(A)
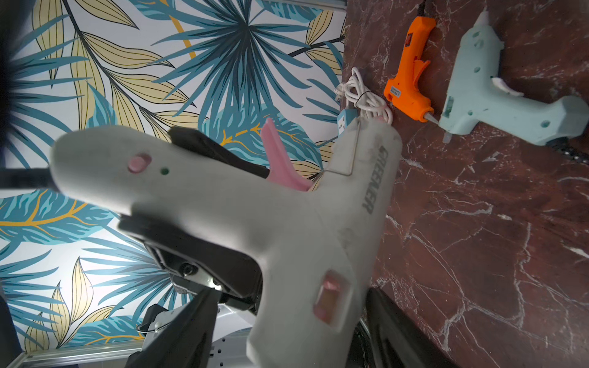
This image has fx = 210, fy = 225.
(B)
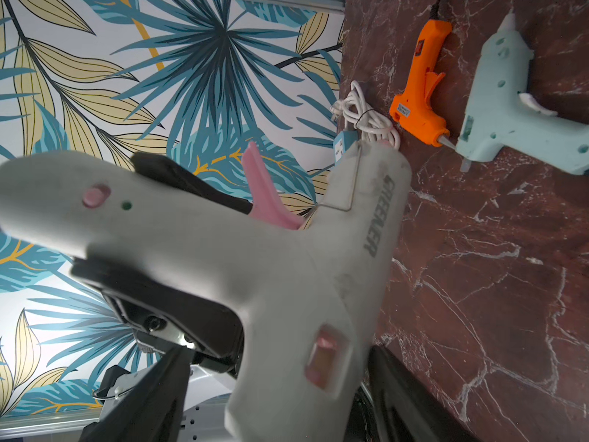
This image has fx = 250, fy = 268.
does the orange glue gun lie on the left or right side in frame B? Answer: right
